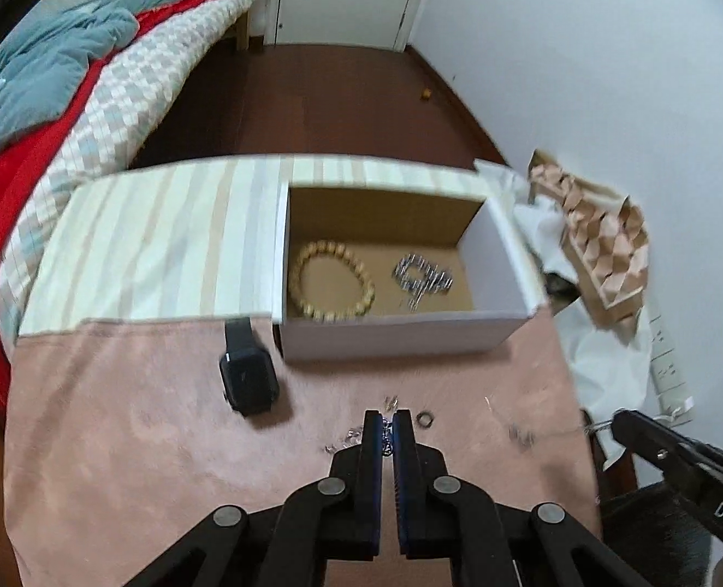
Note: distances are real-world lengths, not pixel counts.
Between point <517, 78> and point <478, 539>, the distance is 53.9 inches.
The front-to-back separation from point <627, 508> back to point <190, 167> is 5.0 inches.
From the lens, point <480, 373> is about 10.4 inches away.
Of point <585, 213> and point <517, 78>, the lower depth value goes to point <585, 213>.
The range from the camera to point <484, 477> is 8.6 inches.
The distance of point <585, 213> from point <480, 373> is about 28.0 inches.
